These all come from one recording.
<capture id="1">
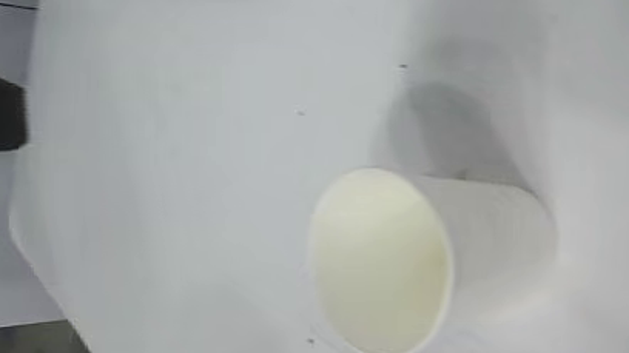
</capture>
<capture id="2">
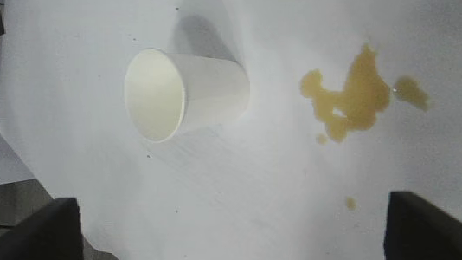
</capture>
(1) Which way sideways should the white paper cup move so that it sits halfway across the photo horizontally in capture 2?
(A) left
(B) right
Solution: B
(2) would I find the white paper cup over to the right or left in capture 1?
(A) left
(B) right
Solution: B
